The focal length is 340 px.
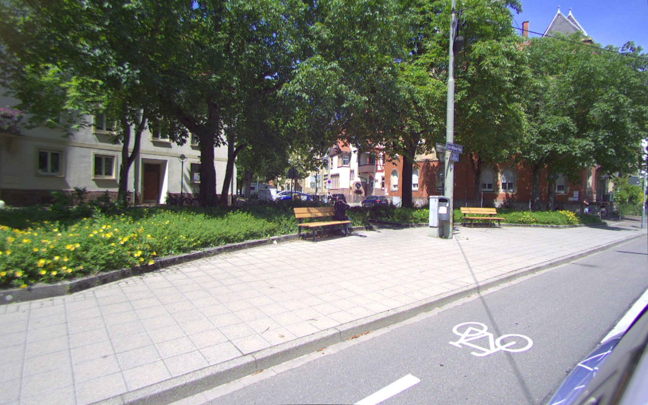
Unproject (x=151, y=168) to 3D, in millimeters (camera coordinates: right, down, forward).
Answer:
(-13138, -2240, 26159)

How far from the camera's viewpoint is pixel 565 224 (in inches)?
642

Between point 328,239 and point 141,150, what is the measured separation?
21350 millimetres

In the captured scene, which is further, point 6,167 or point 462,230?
point 6,167

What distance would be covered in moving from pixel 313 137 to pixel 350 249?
26.9ft

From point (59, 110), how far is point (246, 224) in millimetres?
16906

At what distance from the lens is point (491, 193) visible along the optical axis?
1400 inches

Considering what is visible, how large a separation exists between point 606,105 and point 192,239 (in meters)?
20.5

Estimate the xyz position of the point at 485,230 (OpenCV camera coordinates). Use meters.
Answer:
(6.67, 1.21, 13.49)

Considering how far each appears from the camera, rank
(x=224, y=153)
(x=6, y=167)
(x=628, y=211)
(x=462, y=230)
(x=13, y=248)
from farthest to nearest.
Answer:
(x=628, y=211)
(x=224, y=153)
(x=6, y=167)
(x=462, y=230)
(x=13, y=248)

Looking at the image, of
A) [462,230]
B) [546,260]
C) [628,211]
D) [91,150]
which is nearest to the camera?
[546,260]

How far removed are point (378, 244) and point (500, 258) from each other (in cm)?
282

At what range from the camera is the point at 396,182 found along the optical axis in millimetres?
42646

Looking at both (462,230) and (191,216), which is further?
(462,230)

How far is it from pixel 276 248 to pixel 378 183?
161 feet

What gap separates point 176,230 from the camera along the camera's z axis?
6377 mm

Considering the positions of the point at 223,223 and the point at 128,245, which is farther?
the point at 223,223

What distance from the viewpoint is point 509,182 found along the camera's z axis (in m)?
35.4

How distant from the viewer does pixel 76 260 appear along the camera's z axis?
4454 mm

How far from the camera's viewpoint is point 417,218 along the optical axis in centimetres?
1439

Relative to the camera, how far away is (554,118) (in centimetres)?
1880

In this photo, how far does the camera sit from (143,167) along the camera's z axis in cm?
2564

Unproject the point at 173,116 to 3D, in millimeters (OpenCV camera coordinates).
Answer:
(-4940, -2664, 11313)
